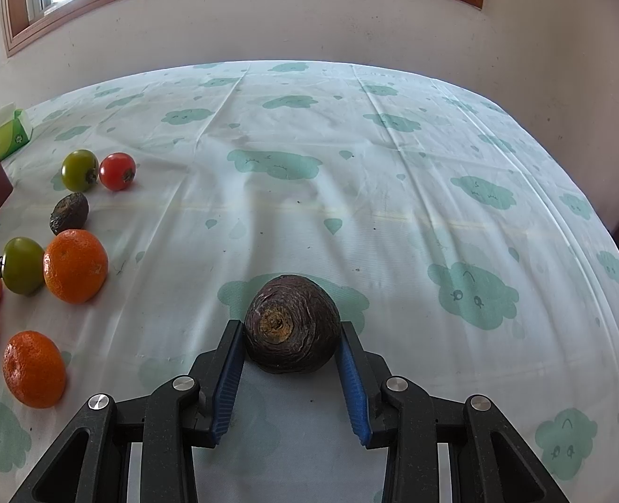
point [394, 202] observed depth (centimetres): 19.5
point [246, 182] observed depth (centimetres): 19.8
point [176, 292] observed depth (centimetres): 13.7
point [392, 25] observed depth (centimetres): 54.5
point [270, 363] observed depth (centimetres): 10.6
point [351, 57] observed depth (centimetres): 62.0
